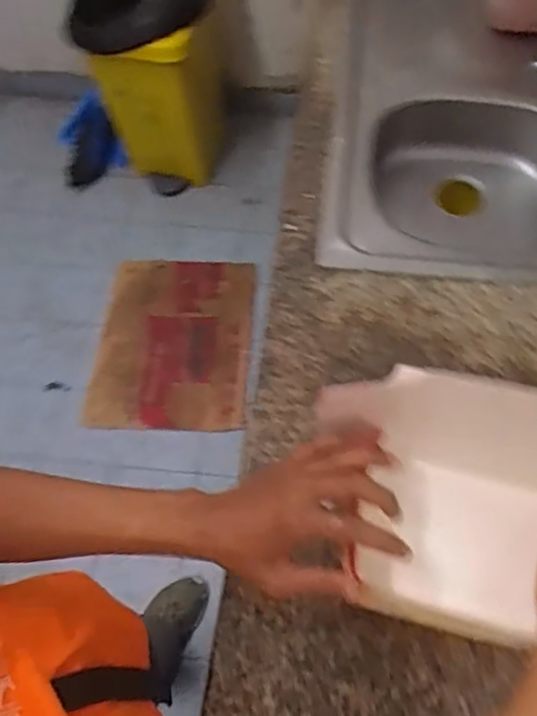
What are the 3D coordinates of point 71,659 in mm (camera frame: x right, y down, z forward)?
(-139, 214, 468)

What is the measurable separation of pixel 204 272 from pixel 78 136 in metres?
0.718

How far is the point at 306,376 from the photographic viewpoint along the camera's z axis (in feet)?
2.546

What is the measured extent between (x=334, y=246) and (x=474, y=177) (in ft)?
1.346

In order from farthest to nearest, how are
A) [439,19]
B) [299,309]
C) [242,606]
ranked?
[439,19]
[299,309]
[242,606]

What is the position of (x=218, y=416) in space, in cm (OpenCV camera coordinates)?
(-13.7, 15.9, 172.1)

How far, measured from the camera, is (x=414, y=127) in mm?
1070

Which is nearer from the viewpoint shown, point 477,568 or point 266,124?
point 477,568

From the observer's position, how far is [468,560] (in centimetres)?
51.6

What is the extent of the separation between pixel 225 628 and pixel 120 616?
10.9cm

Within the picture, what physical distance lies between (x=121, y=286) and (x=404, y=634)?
1.368 meters

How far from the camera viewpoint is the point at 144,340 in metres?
1.755

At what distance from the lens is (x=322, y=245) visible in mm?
854

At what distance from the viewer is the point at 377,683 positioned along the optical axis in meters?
0.608

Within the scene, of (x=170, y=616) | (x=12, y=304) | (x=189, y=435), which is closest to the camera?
(x=170, y=616)

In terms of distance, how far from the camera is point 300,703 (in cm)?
60.5

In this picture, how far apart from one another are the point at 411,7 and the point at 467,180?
506mm

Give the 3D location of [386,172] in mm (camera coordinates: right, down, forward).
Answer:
(231, -363, 1108)

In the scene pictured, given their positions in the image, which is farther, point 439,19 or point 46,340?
point 46,340

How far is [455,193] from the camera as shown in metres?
1.083

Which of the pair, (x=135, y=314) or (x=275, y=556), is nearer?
(x=275, y=556)

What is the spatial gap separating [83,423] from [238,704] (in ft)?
4.031

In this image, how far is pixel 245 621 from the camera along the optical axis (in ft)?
2.080
